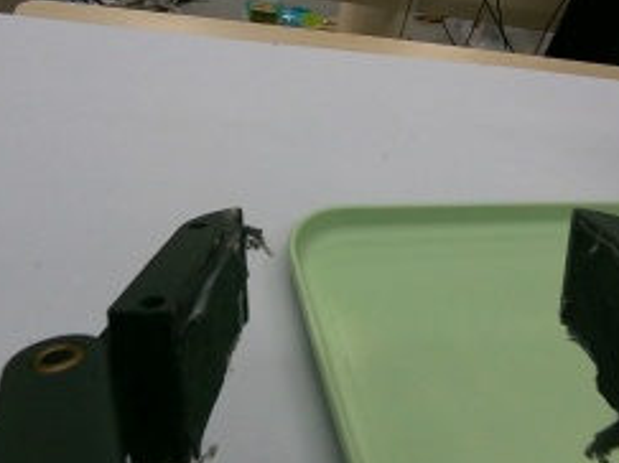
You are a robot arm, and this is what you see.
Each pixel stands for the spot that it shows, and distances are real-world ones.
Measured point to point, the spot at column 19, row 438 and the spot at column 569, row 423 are 20.8cm apart.
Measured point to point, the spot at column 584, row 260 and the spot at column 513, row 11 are 204.5cm apart.
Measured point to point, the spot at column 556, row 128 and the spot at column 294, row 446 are 34.4cm apart.
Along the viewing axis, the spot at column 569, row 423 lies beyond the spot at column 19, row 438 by 15.5cm.
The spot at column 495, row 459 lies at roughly 19.4cm from the camera.
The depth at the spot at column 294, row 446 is 19.1cm.
